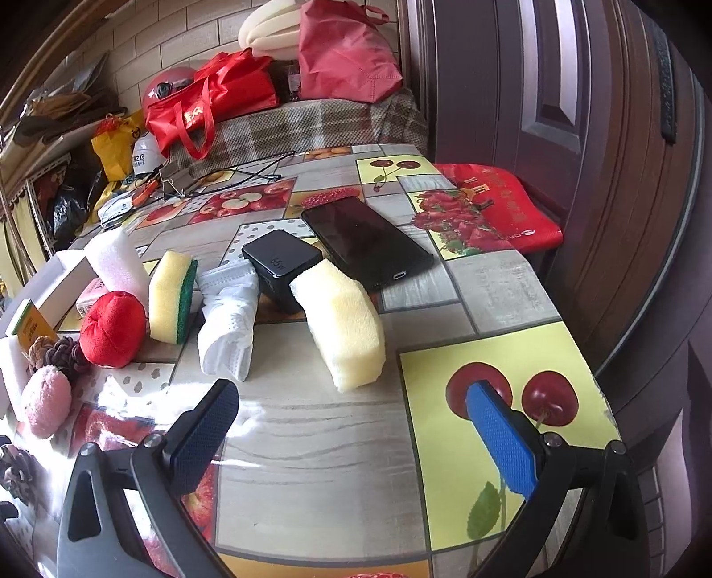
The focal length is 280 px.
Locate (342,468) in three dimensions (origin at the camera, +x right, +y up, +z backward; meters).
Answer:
(-0.007, -0.087, -0.113)

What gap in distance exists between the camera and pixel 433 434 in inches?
4.80

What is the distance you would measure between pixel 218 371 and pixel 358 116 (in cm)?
61.9

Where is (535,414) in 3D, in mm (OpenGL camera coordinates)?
(99, -67, -116)

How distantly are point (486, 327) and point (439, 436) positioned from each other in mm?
81

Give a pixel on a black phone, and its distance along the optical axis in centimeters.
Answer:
(366, 243), 24.5 centimeters

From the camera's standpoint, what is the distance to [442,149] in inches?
24.38

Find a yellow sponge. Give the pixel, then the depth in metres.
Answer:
[345,323], 0.120 metres

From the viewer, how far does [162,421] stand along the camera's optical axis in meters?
0.129

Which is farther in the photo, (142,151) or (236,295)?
(142,151)

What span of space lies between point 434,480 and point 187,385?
160mm

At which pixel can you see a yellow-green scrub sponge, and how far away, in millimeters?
[171,296], 150 millimeters

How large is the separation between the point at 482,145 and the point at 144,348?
789 millimetres

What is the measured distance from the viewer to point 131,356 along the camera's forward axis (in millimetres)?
156

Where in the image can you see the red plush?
(113, 329)

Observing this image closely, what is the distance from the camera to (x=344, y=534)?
0.282 feet

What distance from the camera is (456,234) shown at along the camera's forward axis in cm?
24.9

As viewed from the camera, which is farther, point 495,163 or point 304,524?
point 495,163

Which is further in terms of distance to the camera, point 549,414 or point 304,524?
point 549,414

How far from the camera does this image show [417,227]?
272 millimetres

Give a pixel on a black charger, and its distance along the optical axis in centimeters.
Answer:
[280, 267], 18.3 centimeters

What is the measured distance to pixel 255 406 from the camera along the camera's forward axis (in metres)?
0.141

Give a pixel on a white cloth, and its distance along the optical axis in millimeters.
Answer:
(231,325), 139 millimeters
